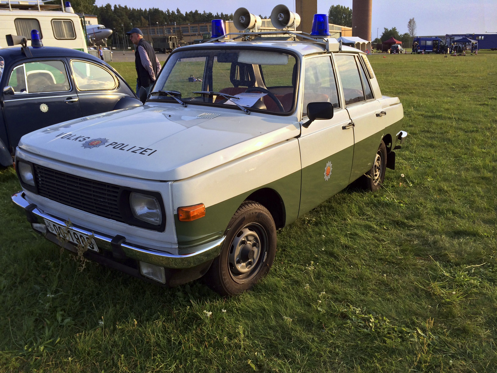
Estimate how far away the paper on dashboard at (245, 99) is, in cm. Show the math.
Edge pixels: (224, 104), (267, 94)
Physical span ≈ 40.2 cm
Apparent span = √((267 - 224)² + (104 - 94)²) = 44 px
Focal length ≈ 390 px
Depth = focal length × physical span / apparent span = 390 × 40.2 / 44 = 356.3 cm
